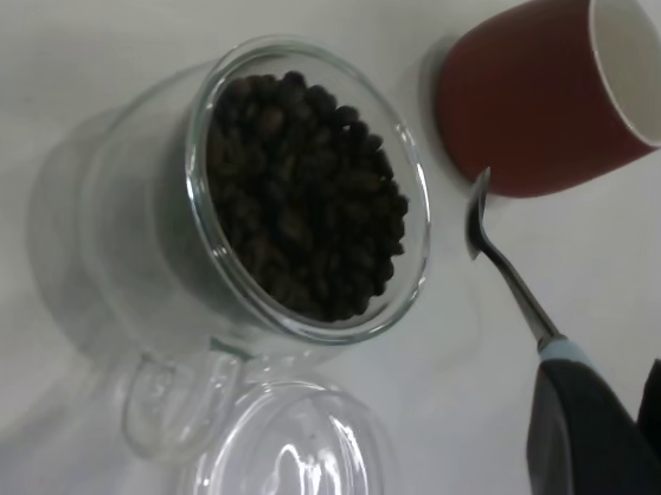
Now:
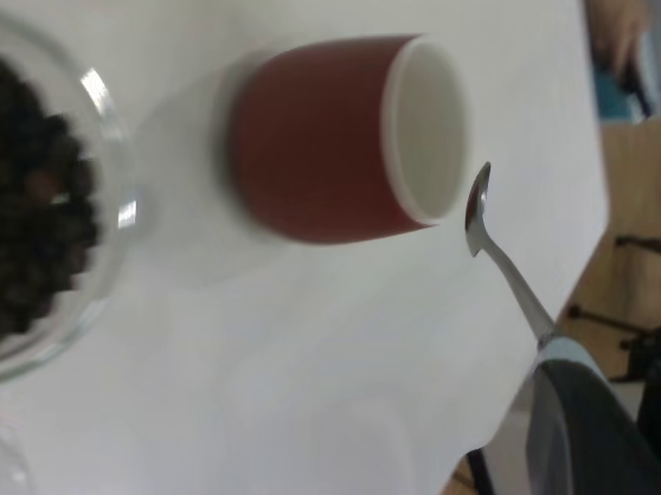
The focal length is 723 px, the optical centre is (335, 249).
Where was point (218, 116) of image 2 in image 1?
[425, 104]
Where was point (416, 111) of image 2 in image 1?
[613, 48]
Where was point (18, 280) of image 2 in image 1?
[366, 251]
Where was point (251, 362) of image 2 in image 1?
[502, 317]
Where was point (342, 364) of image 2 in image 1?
[577, 307]
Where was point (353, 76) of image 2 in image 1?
[551, 30]
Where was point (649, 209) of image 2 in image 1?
out of view
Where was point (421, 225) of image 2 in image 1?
[648, 149]
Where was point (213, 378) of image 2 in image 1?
[475, 334]
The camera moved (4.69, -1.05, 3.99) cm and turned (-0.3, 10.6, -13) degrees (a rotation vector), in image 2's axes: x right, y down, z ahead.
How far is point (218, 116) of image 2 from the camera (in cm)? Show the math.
Same point in image 1: (425, 104)
Lens distortion: small
With the camera's turn undone = (425, 104) rotated by (0.3, -10.6, 13) degrees = (322, 110)
Disparity in x = 322 - 218 = 104 px
Pixels from centre = 322 - 335 = -13 px
Depth = (focal length * move right - pixels from centre * move ahead) / disparity = (723 * 4.69 - (-13) * 3.99) / 104 = (3390.87 - (-51.87)) / 104 = 3442.74 / 104 = 33.1 cm
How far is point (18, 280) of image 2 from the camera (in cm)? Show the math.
Same point in image 1: (366, 251)
Lens distortion: small
With the camera's turn undone = (366, 251) rotated by (0.3, -10.6, 13) degrees = (232, 239)
Disparity in x = 232 - 18 = 214 px
Pixels from centre = 232 - 335 = -103 px
Depth = (focal length * move right - pixels from centre * move ahead) / disparity = (723 * 4.69 - (-103) * 3.99) / 214 = (3390.87 - (-410.97)) / 214 = 3801.84 / 214 = 17.8 cm
